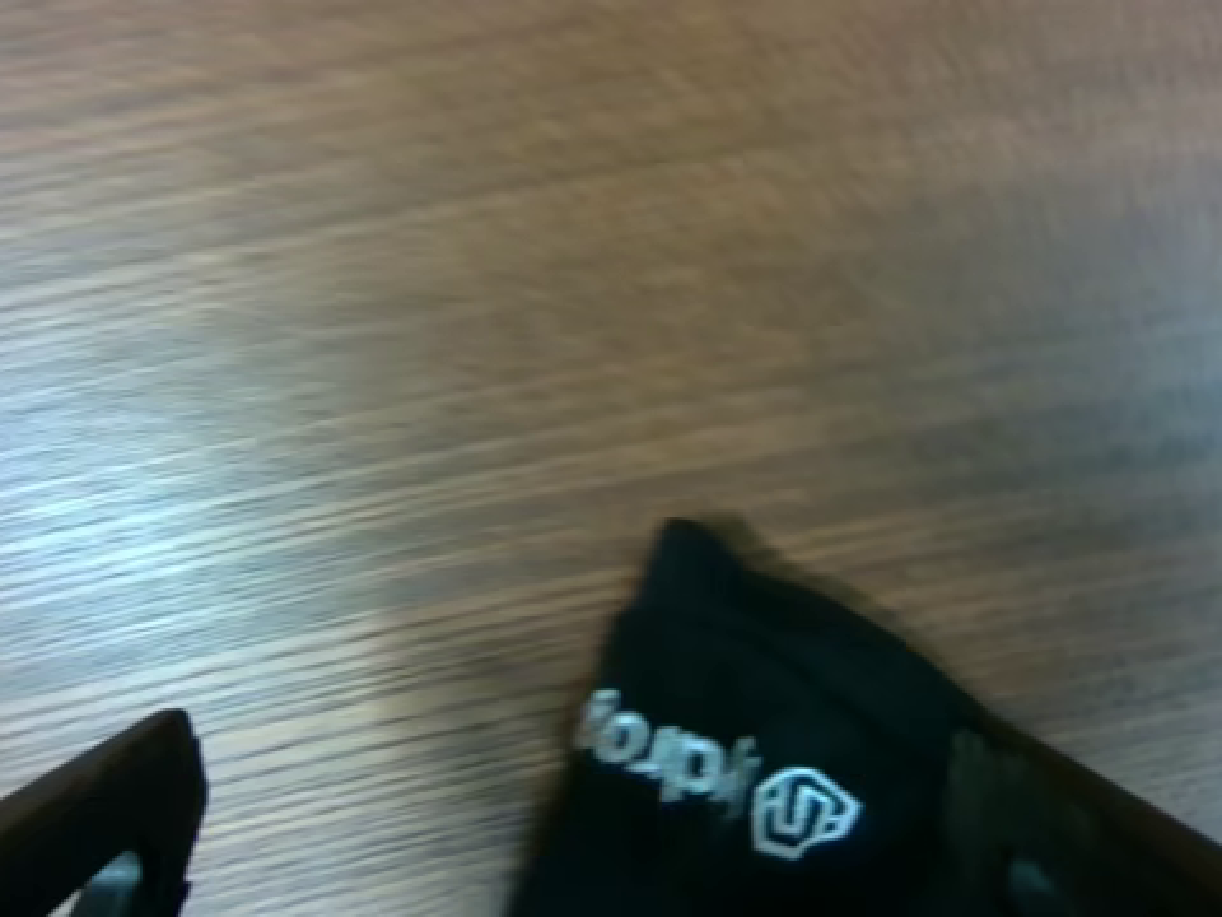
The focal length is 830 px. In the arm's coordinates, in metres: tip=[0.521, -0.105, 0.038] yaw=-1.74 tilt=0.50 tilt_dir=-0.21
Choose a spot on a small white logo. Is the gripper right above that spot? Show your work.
Small white logo: pixel (803, 811)
Going straight down, the gripper lands at: (569, 669)
Gap right in the image: about 0.038 m
Gap up in the image: about -0.021 m
Image right, in the arm's axes = (cos(yaw), sin(yaw)) = (cos(-1.74), sin(-1.74)) = (-0.168, -0.986)
Image up, in the arm's axes = (-sin(yaw), cos(yaw)) = (0.986, -0.168)
Move = gap right * image right + gap up * image up = 0.038 * (-0.168, -0.986) + (-0.021) * (0.986, -0.168) = (-0.027, -0.034) m
Goal = tip + move = (0.521, -0.105) + (-0.027, -0.034) = (0.494, -0.139) m
Length of the move = sqrt((-0.027)^2 + (-0.034)^2) = 0.043 m
Lined up (within 0.02 m)? 0.043 >= 0.02, so no
